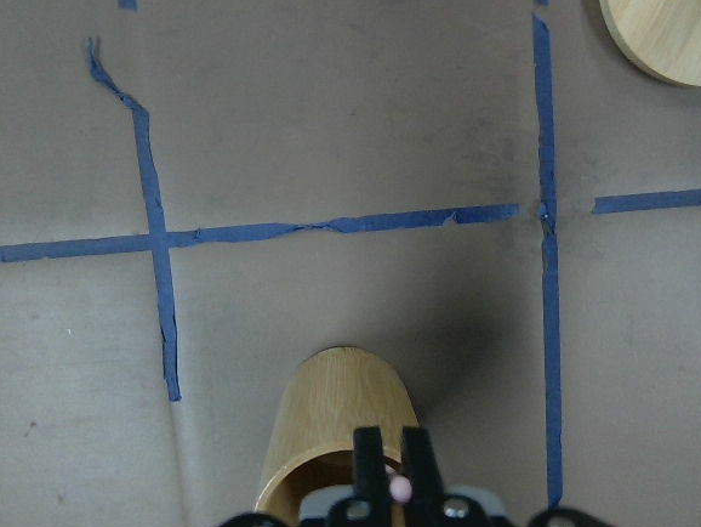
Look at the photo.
> Work out which of the surface at (370, 384) and the surface at (520, 468) is closer to the camera.
1: the surface at (520, 468)
2: the surface at (370, 384)
2
> What is the Euclidean distance between the surface at (633, 109) and the surface at (520, 468)?
1: 9.2 in
2: 18.5 in
3: 13.0 in
4: 26.4 in
1
> whether the surface at (371, 517) is farther from the viewer than the surface at (271, 412)
1: Yes
2: No
2
